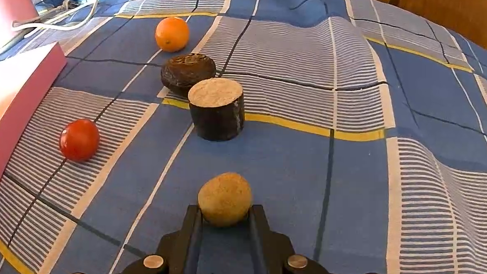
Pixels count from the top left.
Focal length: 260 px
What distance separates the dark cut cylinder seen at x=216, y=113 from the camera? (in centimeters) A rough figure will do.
About 15 cm
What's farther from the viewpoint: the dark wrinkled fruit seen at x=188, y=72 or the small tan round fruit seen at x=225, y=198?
The dark wrinkled fruit
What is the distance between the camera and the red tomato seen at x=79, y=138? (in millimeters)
About 149 mm
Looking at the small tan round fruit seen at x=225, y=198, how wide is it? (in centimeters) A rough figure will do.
About 3 cm
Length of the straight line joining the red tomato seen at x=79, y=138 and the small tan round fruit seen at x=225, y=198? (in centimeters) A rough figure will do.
About 11 cm
